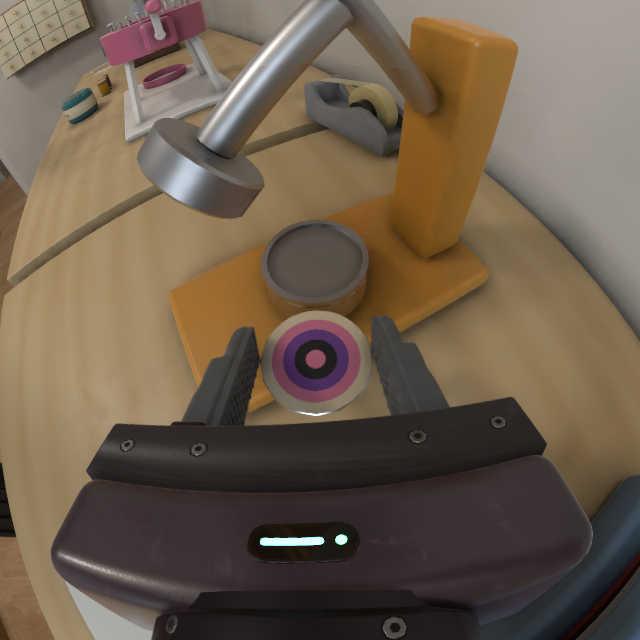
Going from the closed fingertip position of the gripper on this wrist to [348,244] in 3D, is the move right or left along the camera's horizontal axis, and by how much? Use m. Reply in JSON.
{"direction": "right", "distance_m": 0.023}

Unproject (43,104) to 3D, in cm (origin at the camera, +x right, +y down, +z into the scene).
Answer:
(-156.7, -122.1, 107.5)

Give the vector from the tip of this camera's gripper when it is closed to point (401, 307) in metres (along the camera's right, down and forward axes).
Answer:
(0.060, -0.018, 0.061)

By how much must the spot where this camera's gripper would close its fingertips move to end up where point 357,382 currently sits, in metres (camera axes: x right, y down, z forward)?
(0.021, 0.021, -0.007)

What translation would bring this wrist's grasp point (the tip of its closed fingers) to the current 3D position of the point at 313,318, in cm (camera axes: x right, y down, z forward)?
(0.0, -1.0, 1.1)

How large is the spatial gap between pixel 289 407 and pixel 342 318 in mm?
55

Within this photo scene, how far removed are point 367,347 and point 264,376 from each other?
0.054 m

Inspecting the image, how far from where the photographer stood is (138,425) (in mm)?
76

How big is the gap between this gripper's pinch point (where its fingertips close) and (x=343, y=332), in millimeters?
17

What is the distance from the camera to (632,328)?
0.752ft

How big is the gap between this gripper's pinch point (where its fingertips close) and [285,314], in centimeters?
6.5

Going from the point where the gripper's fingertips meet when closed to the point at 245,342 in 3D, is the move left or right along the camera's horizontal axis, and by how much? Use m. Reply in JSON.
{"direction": "left", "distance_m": 0.031}

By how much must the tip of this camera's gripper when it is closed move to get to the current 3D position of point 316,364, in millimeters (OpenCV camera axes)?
(1, 13, -2)

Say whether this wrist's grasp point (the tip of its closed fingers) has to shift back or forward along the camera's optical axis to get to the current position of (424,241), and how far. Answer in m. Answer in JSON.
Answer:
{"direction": "forward", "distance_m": 0.063}

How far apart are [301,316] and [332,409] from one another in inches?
2.10

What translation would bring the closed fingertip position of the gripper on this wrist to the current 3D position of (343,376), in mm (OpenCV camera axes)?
(15, 18, -5)

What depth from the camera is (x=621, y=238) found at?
209 millimetres

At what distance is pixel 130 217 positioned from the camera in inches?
12.84

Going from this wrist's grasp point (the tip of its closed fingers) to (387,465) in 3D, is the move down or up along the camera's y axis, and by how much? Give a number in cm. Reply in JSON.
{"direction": "down", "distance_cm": 2.0}

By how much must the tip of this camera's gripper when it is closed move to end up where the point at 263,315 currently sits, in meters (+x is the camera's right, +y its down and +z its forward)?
(-0.037, -0.013, 0.065)
